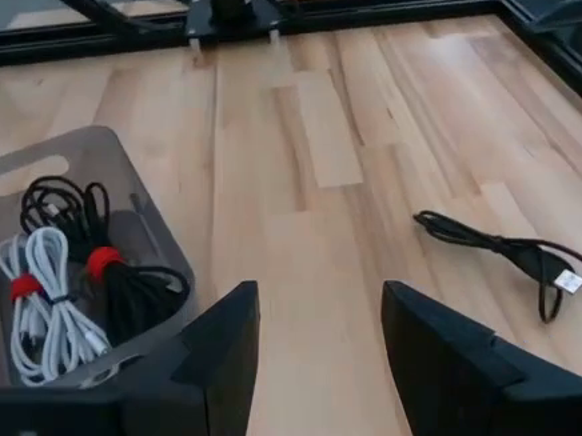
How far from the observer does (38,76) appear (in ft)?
1.816

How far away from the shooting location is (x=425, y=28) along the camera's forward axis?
0.589m

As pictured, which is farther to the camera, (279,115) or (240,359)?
(279,115)

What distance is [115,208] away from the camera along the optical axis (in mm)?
363

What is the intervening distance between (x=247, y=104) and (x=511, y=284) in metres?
0.321

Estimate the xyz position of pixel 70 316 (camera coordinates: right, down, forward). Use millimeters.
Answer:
(-139, 62, 268)

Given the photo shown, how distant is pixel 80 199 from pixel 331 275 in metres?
0.201

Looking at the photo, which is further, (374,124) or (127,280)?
(374,124)

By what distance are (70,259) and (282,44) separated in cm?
40.7

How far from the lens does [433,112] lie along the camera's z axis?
45.5cm

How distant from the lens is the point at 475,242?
316 mm

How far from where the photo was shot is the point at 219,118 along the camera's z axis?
18.43 inches

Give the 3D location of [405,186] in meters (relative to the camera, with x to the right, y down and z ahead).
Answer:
(0.100, -0.028, 0.381)

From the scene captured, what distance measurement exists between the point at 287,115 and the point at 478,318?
0.280 meters

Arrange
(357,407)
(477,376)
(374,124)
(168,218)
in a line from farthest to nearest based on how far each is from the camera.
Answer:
(374,124), (168,218), (357,407), (477,376)

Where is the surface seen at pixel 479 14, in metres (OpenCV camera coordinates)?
(0.263, -0.284, 0.607)

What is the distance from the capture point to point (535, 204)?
358 mm

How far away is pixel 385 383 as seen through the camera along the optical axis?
26.4cm

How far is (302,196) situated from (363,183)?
56mm

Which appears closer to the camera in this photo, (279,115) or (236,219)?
(236,219)

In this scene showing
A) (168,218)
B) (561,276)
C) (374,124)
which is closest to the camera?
(561,276)

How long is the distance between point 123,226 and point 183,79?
242 mm

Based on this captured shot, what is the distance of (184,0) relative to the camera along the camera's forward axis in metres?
0.660
